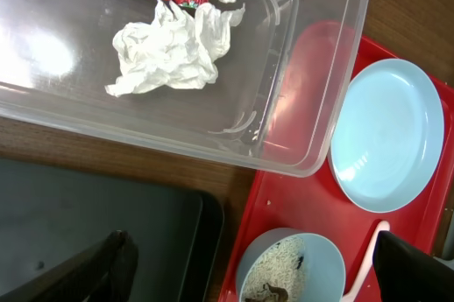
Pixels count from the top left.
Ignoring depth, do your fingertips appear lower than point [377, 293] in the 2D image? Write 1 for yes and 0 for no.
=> 0
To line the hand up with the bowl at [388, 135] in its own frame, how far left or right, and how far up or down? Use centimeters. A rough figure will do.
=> right: 17 centimeters and down: 8 centimeters
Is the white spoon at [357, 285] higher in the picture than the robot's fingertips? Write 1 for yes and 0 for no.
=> 0
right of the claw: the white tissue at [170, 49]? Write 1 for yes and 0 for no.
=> 0
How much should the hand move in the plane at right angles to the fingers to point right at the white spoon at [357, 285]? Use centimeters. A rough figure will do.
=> right: 13 centimeters and down: 25 centimeters
